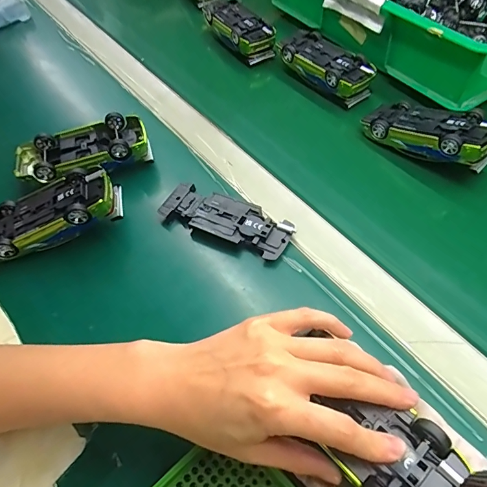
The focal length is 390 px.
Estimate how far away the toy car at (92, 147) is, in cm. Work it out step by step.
Edges: (14, 161), (146, 134)
True size ≈ 14.0 cm
Apparent size = √((146 − 14)² + (161 − 134)²) = 135 px
Depth = focal length × true size / apparent size = 390 × 14.0 / 135 = 40.4 cm
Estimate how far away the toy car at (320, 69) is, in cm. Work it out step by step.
Edges: (281, 43), (369, 96)
True size ≈ 12.7 cm
Apparent size = √((369 − 281)² + (96 − 43)²) = 103 px
Depth = focal length × true size / apparent size = 390 × 12.7 / 103 = 48.1 cm
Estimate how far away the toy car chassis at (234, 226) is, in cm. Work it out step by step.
Edges: (167, 196), (289, 242)
True size ≈ 12.1 cm
Apparent size = √((289 − 167)² + (242 − 196)²) = 130 px
Depth = focal length × true size / apparent size = 390 × 12.1 / 130 = 36.3 cm
